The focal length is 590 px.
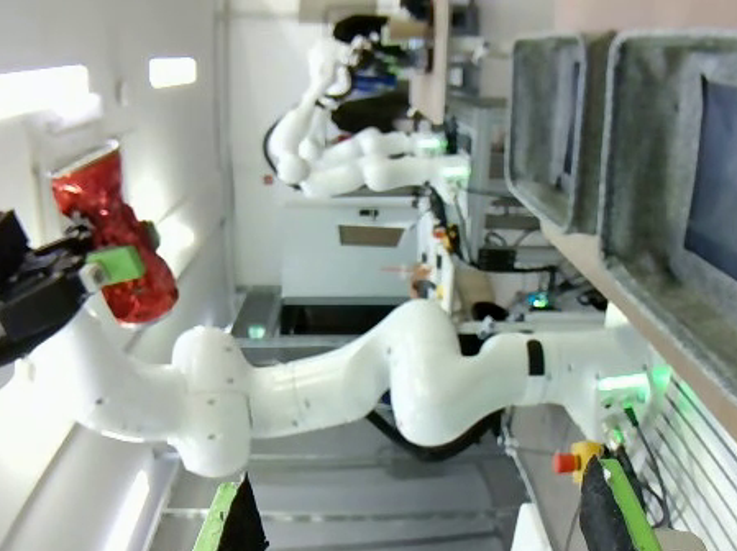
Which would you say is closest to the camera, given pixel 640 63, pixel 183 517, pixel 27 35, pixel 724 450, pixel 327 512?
pixel 640 63

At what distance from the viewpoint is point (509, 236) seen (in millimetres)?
2304

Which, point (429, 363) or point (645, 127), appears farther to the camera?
point (429, 363)

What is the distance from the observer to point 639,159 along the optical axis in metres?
0.507

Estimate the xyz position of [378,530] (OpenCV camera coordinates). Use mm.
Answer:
(51, 1594, 3528)

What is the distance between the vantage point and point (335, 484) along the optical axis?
3.800 metres

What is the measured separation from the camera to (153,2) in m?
3.676

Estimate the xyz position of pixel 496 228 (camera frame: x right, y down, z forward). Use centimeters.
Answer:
(48.8, -18.3, 226.6)

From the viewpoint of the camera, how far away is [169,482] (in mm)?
3397

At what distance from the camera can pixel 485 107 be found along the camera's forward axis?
2.199 m

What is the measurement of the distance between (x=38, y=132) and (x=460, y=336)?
2.334m

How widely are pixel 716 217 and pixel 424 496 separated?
12.089 feet

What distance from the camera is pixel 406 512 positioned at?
3.670m

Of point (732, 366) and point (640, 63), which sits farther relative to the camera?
point (640, 63)

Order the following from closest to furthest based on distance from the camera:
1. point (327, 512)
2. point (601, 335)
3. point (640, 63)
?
point (640, 63)
point (601, 335)
point (327, 512)

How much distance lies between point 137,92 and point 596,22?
3380 mm

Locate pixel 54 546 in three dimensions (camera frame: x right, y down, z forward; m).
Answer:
(-1.394, 1.149, 2.188)

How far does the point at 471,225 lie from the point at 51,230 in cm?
185.0

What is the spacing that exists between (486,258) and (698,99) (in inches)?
71.02

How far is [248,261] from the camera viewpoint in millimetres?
5987

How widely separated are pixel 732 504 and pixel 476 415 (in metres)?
0.375

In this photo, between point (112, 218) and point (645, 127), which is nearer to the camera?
point (112, 218)

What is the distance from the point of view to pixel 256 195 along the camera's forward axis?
5.834 metres
